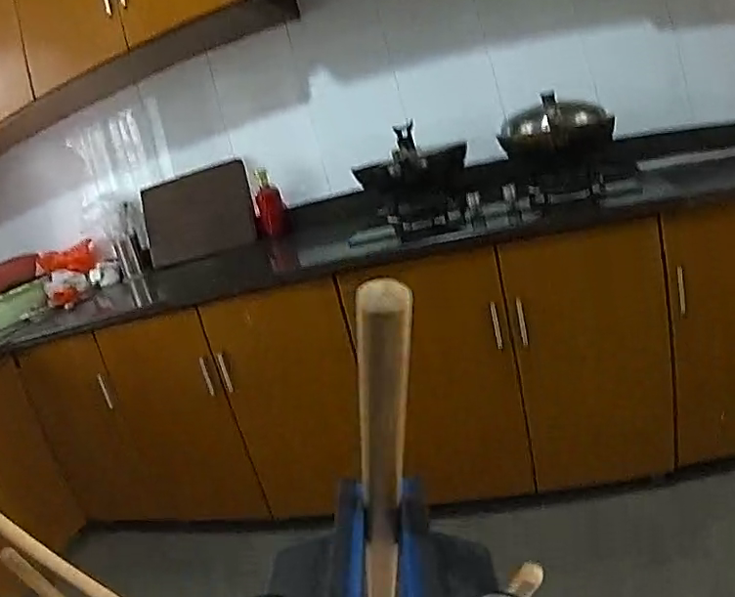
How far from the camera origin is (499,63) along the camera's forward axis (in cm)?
170.9

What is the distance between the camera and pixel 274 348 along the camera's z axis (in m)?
1.497

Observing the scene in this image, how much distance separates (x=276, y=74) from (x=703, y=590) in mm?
1890

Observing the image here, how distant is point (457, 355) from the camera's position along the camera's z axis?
1.401 meters

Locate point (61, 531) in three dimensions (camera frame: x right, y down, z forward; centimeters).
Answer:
(-103.7, 75.7, 171.7)

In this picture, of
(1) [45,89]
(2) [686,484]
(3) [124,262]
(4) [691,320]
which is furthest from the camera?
(3) [124,262]

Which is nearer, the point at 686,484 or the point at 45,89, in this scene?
the point at 686,484

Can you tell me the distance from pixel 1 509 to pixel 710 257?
2.055 metres

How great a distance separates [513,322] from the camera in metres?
1.352

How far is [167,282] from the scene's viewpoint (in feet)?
5.806

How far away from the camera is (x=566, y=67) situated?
5.469ft

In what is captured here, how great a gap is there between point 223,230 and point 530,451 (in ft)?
3.992

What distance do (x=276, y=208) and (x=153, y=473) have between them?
924 mm

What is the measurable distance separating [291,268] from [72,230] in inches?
49.44

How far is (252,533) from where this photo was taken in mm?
1710

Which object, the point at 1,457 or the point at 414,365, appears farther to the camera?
the point at 1,457

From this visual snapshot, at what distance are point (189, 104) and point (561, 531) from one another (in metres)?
1.782

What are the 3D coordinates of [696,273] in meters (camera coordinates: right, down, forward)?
(0.744, -0.070, 1.220)

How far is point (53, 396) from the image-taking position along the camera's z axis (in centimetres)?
171.6

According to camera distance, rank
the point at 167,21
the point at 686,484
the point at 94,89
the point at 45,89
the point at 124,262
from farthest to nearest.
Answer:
the point at 124,262, the point at 94,89, the point at 45,89, the point at 167,21, the point at 686,484

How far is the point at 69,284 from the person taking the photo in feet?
6.766

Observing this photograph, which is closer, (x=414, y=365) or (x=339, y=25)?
(x=414, y=365)

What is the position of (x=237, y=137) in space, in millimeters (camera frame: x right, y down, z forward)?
(-441, -550, 1958)
